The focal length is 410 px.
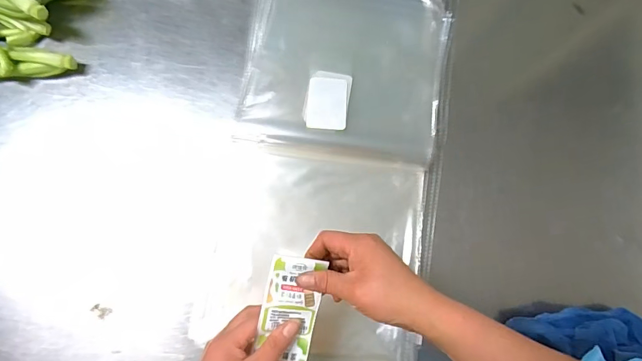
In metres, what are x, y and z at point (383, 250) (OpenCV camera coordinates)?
(0.056, 0.063, 0.368)

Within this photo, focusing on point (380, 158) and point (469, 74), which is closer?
point (380, 158)

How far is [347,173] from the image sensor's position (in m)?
0.54

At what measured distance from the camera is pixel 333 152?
0.54 m

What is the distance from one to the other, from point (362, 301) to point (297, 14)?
0.40 metres

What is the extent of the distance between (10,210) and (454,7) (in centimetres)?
65.4

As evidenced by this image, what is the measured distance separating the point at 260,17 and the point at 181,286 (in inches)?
14.69

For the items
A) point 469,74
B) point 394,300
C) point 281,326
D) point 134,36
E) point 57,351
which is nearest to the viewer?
point 394,300

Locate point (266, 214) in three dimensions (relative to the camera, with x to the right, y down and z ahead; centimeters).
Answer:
(-7.1, 4.4, 53.2)

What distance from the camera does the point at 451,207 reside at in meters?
0.54

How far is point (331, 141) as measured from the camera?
0.54 metres

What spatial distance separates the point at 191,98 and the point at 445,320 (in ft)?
1.35

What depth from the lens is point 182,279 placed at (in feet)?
1.71

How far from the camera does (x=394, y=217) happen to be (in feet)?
1.75

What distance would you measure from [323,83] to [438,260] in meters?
0.27

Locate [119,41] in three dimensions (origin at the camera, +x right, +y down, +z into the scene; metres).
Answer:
(-0.276, -0.190, 0.558)

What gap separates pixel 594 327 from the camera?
0.46m

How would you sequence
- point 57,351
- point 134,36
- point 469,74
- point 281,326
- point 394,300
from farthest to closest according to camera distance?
point 469,74 > point 134,36 > point 57,351 > point 281,326 > point 394,300

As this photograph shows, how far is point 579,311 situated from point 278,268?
1.204 ft

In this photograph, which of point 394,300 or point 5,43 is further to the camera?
point 5,43

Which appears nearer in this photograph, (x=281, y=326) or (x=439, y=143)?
(x=281, y=326)

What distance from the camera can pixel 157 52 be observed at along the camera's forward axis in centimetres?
55.7

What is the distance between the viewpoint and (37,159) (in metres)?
0.52
